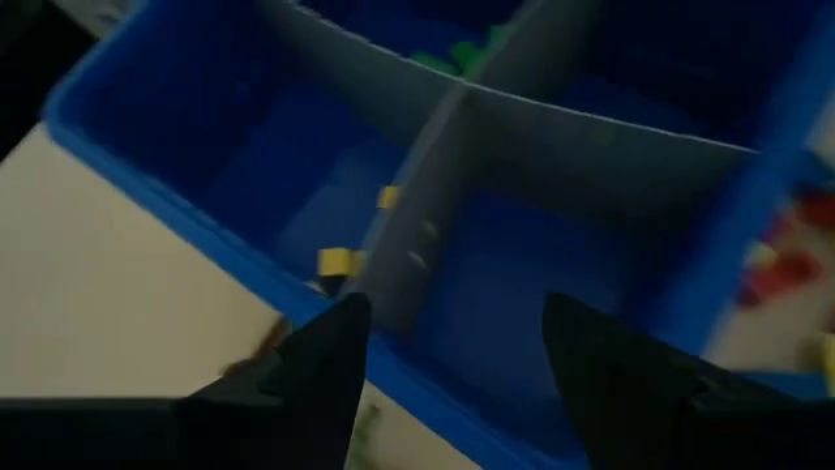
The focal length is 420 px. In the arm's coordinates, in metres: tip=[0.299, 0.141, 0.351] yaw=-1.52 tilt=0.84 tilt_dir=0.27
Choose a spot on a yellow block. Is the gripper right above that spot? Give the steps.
Yellow block: at (341, 263)
Spot straight below the gripper: (514, 411)
Gap right in the picture ≈ -0.163 m
Gap up in the picture ≈ 0.143 m
Picture right, in the arm's axes = (cos(yaw), sin(yaw)) = (cos(-1.52), sin(-1.52)) = (0.051, -0.999)
Picture up, in the arm's axes = (-sin(yaw), cos(yaw)) = (0.999, 0.051)
Move = gap right * picture right + gap up * picture up = -0.163 * (0.051, -0.999) + 0.143 * (0.999, 0.051) = (0.135, 0.170) m
Goal = tip + move = (0.299, 0.141) + (0.135, 0.170) = (0.434, 0.311) m
Distance to move = sqrt(0.135^2 + 0.170^2) = 0.217 m
Lined up (within 0.02 m)? 0.217 >= 0.02, so no
